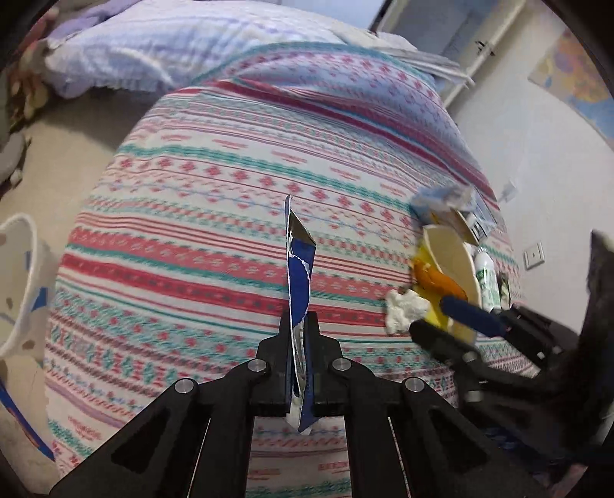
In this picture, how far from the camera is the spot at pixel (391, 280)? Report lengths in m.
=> 0.233 m
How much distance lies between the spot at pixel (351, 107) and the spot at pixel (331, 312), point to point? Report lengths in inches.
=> 12.6 in
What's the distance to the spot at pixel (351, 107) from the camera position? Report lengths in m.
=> 0.327 m
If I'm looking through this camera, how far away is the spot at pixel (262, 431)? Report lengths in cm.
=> 13.7 cm
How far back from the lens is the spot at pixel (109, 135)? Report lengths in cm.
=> 60.3 cm
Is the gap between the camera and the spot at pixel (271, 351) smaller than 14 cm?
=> Yes
